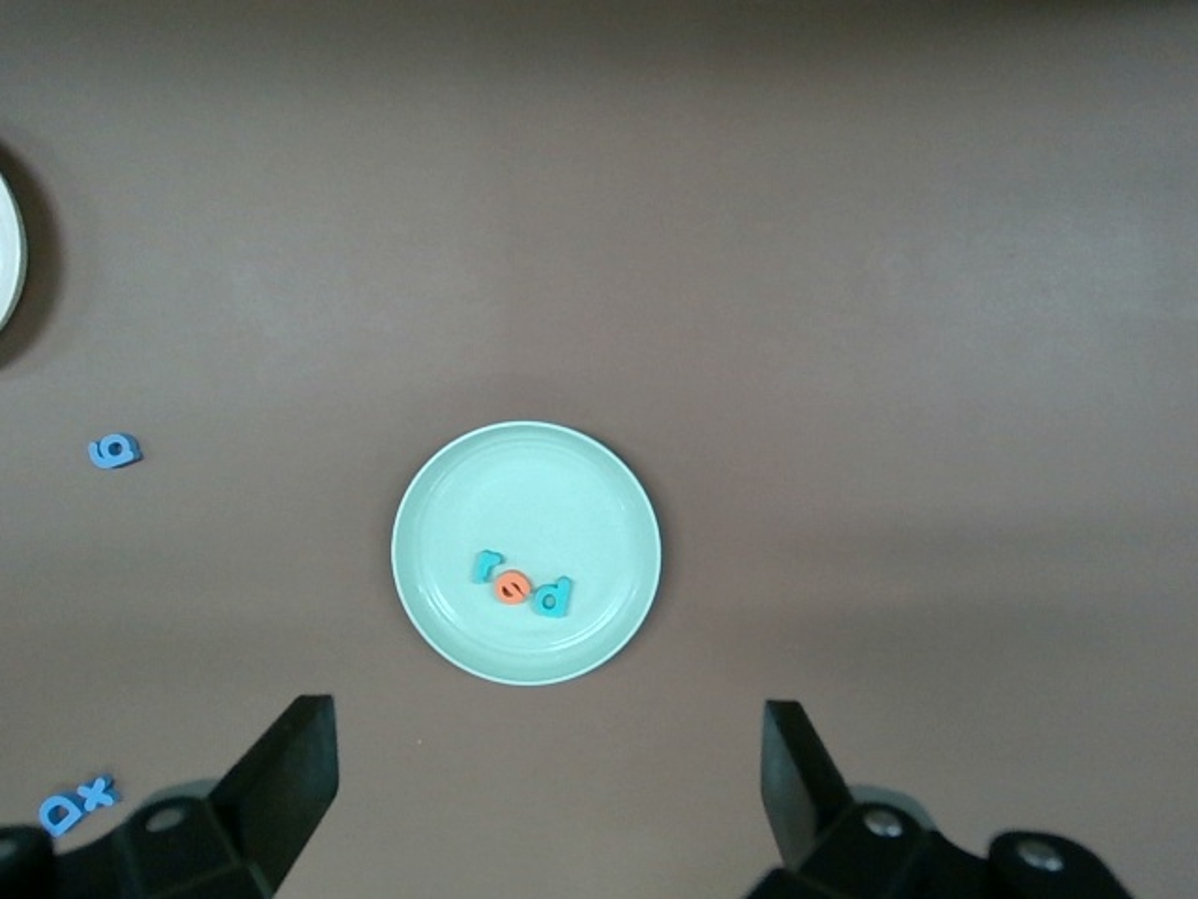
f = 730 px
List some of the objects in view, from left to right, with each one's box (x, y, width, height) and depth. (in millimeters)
- white plate: [0, 176, 26, 154]; 517 mm
- blue letter: [77, 775, 43, 38]; 579 mm
- blue letter: [88, 433, 54, 37]; 558 mm
- turquoise plate: [391, 421, 270, 264]; 550 mm
- blue letter: [474, 551, 30, 31]; 551 mm
- blue letter: [532, 577, 41, 41]; 554 mm

